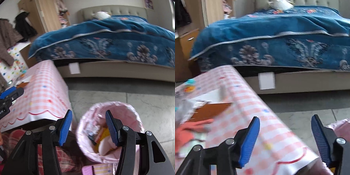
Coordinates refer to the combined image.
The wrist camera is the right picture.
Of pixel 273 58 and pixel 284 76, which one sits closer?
pixel 273 58

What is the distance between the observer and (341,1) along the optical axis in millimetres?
1595

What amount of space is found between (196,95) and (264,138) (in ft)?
0.912

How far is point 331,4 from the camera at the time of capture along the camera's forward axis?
1.690 meters

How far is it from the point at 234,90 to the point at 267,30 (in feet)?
1.022

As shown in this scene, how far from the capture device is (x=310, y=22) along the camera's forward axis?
1.487 ft

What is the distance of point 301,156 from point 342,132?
32.4cm

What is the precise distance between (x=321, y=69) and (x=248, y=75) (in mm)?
403

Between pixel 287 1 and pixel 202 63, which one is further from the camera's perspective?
pixel 287 1

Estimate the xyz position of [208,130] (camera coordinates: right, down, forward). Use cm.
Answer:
(-12.6, 9.3, 23.3)

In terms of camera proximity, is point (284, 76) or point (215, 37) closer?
point (215, 37)

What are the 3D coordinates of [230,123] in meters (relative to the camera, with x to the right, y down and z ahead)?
(-0.073, 0.077, 0.244)

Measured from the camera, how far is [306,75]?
63.4 centimetres

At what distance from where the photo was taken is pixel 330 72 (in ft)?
1.975

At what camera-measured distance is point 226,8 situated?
5.990 ft

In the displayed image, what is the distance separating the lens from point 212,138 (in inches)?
8.52

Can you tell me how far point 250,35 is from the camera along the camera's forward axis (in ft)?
1.584
